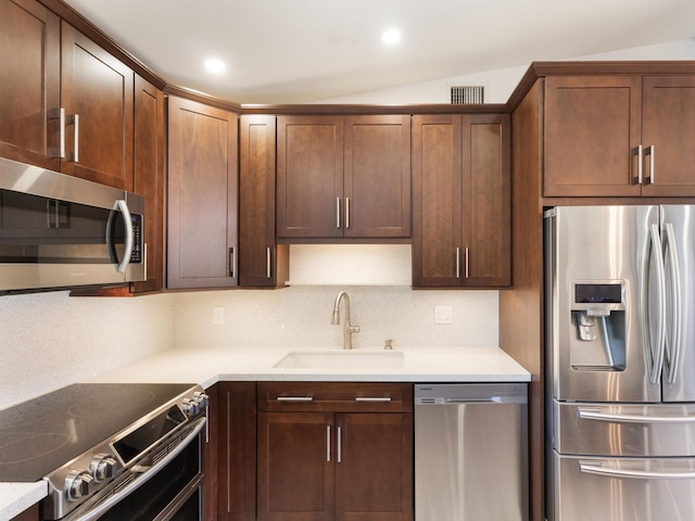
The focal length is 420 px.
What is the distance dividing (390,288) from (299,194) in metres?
0.84

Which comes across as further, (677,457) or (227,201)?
(227,201)

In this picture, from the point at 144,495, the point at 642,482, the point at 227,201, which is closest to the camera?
the point at 144,495

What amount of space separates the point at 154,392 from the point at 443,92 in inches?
92.8

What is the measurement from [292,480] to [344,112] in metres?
2.00

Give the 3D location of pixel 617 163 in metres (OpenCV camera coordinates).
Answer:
(1.24, -0.45, 1.92)

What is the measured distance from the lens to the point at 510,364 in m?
2.24

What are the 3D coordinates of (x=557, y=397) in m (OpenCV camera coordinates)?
(0.93, 0.61, 1.86)

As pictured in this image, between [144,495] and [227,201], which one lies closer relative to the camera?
[144,495]

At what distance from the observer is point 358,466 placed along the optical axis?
2.08 m

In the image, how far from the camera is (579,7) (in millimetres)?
2004

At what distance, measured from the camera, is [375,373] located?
207 centimetres

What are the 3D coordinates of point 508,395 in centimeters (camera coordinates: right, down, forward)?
(79, 66, 205)

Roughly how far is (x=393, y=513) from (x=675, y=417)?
1348 millimetres

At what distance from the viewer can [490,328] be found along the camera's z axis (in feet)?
8.82

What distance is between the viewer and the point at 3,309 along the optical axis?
1.61 metres

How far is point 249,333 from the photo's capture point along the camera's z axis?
108 inches

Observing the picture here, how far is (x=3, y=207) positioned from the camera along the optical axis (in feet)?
3.64

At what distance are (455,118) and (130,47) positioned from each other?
1.71m

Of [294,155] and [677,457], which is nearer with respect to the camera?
[677,457]

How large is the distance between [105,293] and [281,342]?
1.15 m

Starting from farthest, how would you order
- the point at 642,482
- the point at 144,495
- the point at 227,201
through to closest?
the point at 227,201 > the point at 642,482 > the point at 144,495

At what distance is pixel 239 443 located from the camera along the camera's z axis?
210 cm
